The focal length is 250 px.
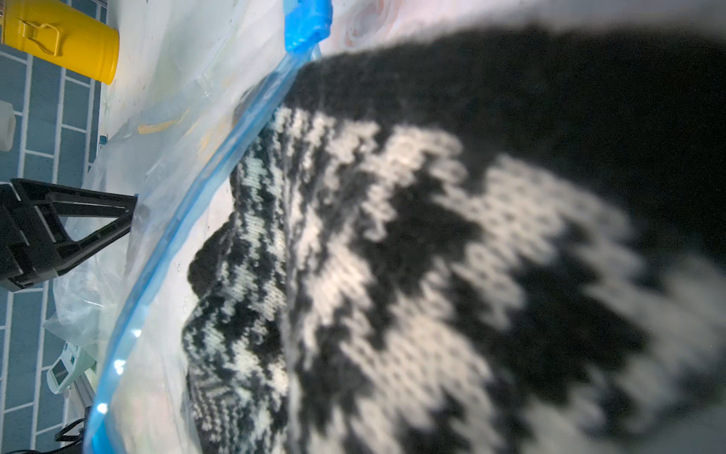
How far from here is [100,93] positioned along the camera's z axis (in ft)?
1.764

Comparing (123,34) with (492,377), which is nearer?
(492,377)

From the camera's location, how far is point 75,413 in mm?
503

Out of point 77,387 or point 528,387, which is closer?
point 528,387

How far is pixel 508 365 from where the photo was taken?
43mm

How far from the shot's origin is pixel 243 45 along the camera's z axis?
209mm

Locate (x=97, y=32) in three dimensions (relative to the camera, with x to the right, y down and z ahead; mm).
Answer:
(-430, -302, 410)

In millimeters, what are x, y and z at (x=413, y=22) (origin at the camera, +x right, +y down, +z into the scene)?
(23, -94, 121)

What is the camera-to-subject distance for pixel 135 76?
0.372m

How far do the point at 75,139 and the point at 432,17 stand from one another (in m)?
0.750

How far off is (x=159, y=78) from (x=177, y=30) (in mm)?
64

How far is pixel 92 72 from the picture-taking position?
0.424 metres

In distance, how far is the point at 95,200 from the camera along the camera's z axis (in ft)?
0.644

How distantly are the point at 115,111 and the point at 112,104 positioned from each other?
0.096 feet

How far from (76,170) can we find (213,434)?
74.9cm

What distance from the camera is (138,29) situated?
369 mm

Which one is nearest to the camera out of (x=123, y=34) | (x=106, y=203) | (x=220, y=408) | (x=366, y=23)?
(x=220, y=408)
